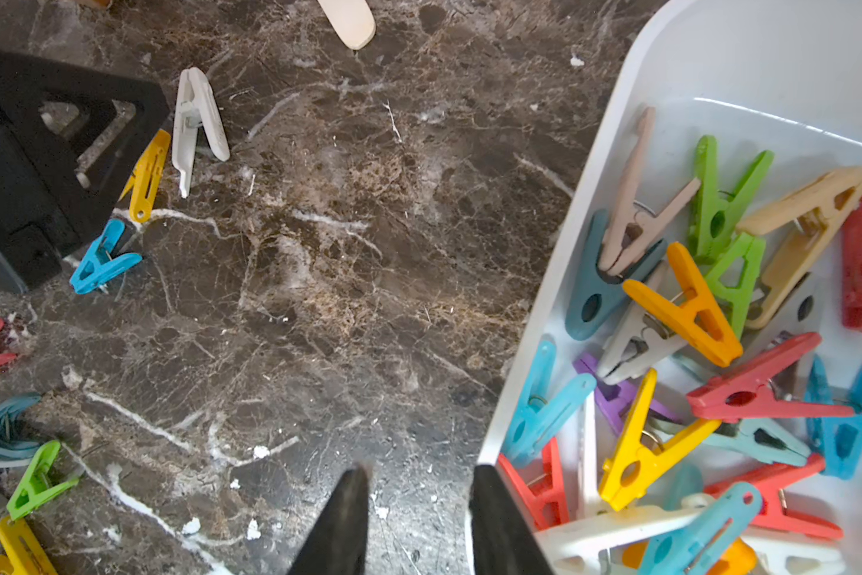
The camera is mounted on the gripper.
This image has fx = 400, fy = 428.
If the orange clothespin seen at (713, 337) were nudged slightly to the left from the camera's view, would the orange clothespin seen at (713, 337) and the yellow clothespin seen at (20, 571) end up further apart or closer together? closer together
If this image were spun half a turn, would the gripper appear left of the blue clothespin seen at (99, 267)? yes
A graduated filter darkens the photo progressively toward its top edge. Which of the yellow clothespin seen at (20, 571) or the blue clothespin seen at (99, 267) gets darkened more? the blue clothespin
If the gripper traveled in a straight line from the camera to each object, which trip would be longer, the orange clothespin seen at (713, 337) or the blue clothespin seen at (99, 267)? the blue clothespin
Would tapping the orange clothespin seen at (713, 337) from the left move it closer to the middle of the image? no
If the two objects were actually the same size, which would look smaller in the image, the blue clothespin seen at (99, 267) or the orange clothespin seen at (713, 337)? the blue clothespin
